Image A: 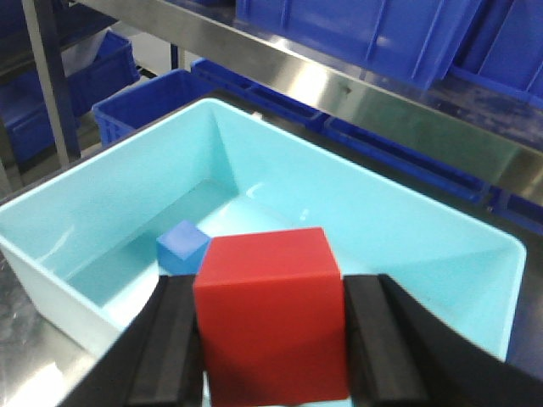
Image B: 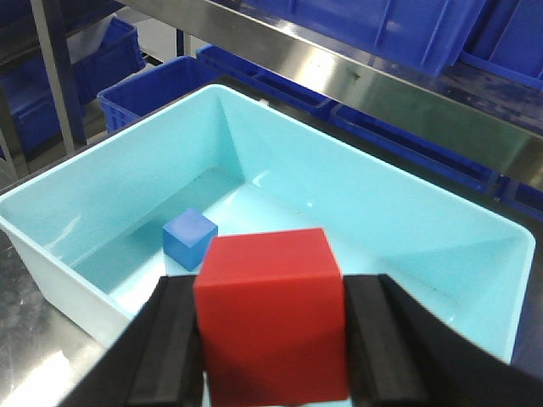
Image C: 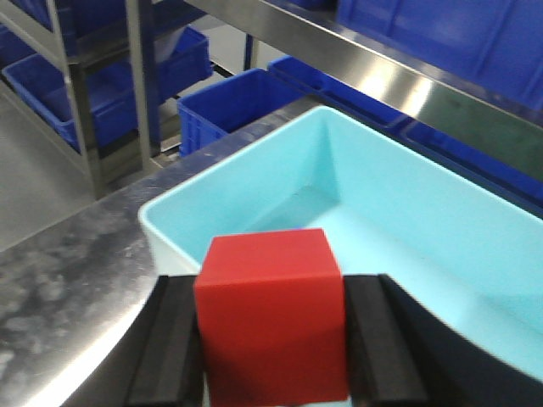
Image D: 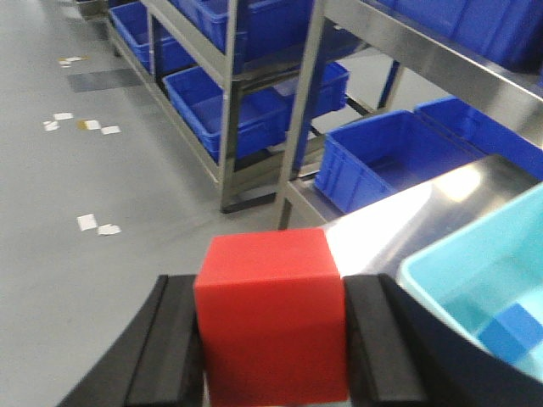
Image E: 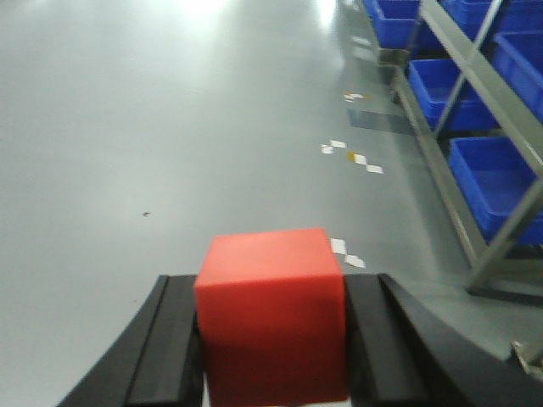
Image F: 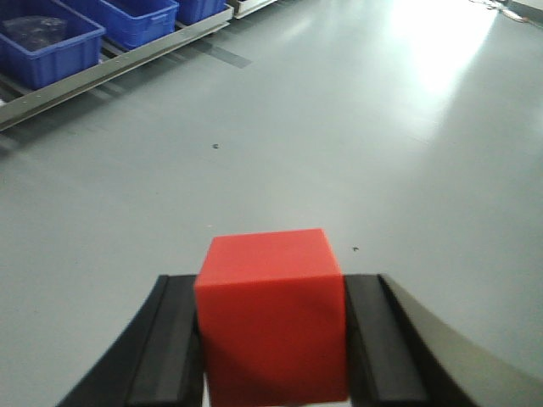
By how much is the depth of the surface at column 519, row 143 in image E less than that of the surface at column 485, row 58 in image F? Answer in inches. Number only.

71.7

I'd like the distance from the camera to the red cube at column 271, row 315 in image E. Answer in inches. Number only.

3.7

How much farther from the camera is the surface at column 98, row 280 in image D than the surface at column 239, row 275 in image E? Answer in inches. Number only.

43.2

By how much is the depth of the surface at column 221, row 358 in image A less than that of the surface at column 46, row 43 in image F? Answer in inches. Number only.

58.8

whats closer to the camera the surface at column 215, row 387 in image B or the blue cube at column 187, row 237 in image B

surface at column 215, row 387 in image B

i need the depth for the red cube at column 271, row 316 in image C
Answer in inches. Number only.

3.7

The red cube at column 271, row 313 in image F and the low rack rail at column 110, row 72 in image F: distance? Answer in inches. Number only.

72.9

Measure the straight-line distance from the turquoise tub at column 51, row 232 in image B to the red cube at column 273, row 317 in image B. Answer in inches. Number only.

11.1

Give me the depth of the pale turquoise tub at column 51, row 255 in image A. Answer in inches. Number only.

13.0

